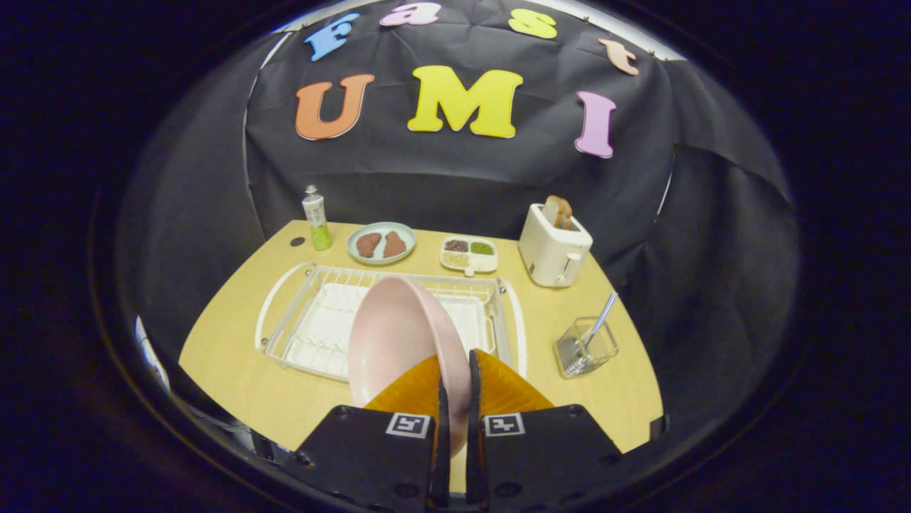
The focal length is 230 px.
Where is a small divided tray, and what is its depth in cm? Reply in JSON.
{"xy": [468, 255], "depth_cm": 66.3}
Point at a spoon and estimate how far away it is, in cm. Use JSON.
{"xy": [602, 318], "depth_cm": 33.7}
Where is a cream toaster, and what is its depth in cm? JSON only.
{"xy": [554, 246], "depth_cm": 51.5}
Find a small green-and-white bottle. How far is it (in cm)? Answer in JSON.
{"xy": [315, 218], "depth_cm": 52.6}
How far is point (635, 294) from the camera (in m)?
0.864
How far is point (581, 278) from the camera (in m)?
0.634
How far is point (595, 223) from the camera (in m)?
0.807
